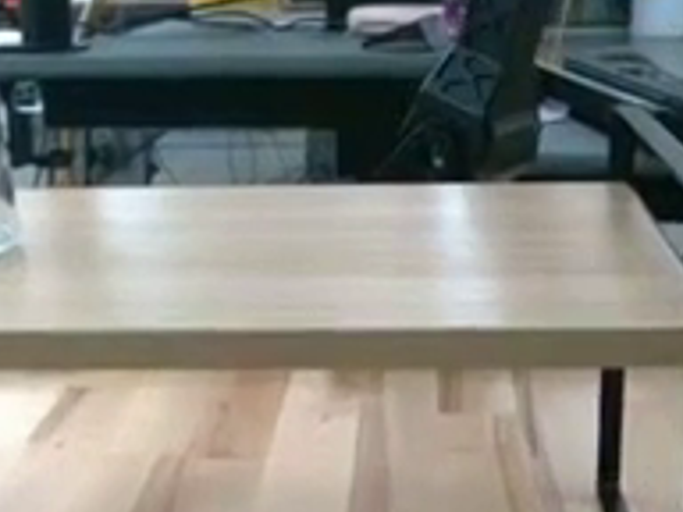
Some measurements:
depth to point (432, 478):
0.560 meters
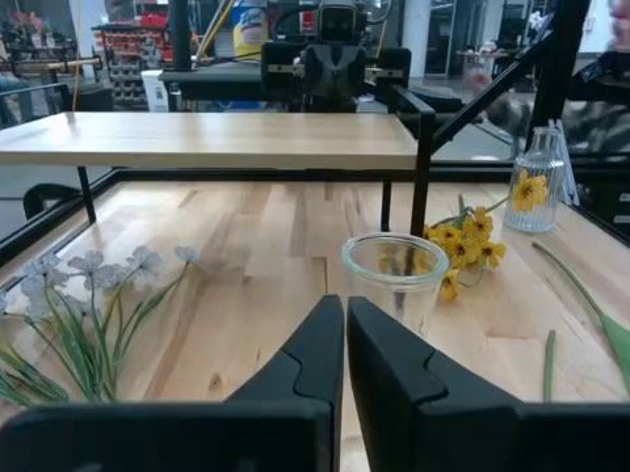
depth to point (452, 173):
0.761 meters
